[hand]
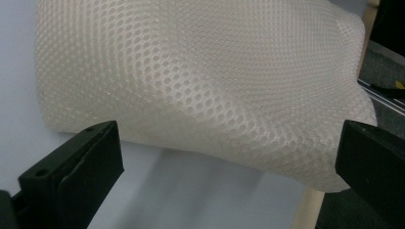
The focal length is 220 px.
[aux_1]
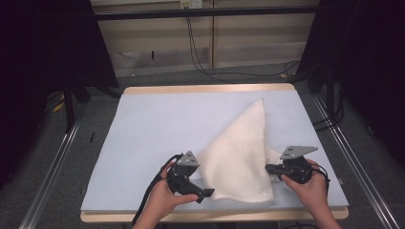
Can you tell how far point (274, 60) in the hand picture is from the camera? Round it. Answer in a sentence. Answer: The z-distance from the camera to point (274, 60) in the hand picture is 16 cm.
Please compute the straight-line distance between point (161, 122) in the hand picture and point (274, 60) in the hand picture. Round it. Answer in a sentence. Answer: Point (161, 122) in the hand picture and point (274, 60) in the hand picture sit about 10 cm from each other.
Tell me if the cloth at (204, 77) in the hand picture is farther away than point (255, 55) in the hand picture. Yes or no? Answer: No
